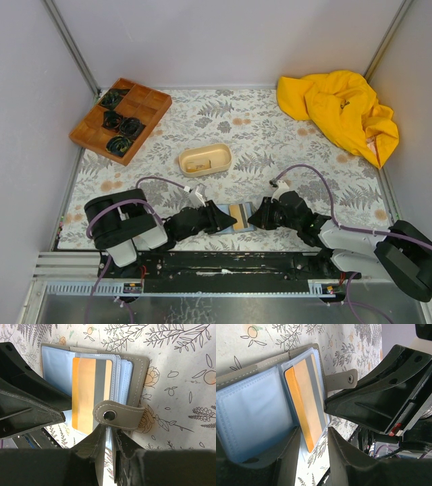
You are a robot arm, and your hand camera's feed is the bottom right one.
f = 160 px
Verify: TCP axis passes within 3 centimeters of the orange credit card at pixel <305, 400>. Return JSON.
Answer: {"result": true}
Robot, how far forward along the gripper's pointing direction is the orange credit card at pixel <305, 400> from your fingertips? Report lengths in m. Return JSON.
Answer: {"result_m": 0.022}
